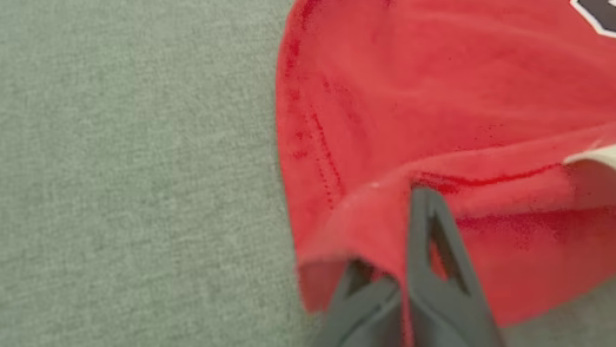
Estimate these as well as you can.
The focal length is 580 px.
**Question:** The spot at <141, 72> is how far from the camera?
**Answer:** 22.0 centimeters.

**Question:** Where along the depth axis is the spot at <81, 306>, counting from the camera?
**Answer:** I'd estimate 15.8 centimeters.

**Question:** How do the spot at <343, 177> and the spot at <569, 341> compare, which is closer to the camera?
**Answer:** That's the spot at <569, 341>.

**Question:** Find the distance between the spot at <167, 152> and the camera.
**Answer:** The spot at <167, 152> sits about 19.1 centimeters away.

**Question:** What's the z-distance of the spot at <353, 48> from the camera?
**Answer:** Looks like 22.8 centimeters.

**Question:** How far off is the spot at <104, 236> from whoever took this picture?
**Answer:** Roughly 17.2 centimeters.

